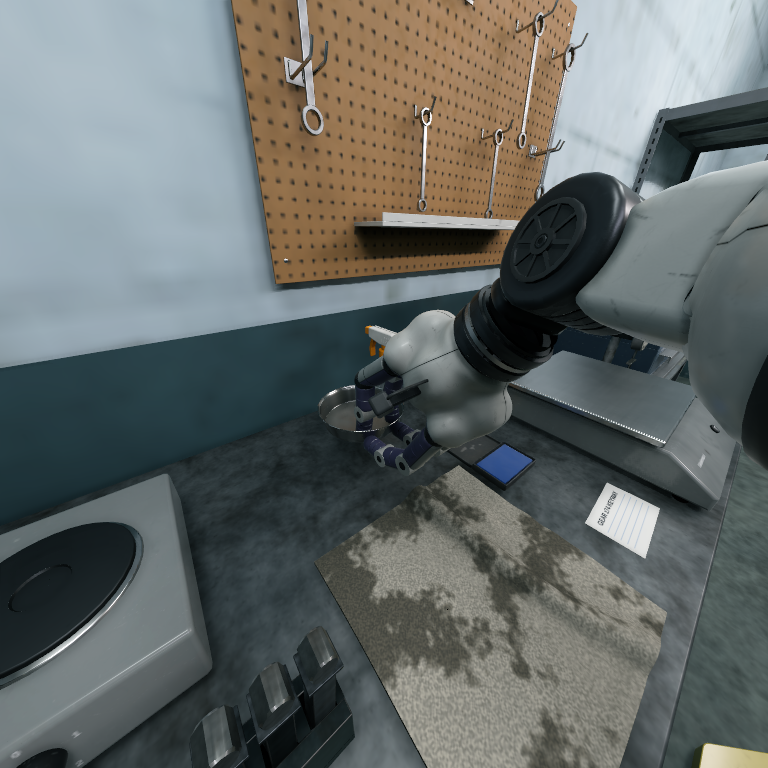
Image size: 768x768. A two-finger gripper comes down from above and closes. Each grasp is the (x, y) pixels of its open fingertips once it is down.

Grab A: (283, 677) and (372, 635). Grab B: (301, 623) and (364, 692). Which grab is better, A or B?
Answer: B

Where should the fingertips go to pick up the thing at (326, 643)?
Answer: [[293, 635], [347, 706]]

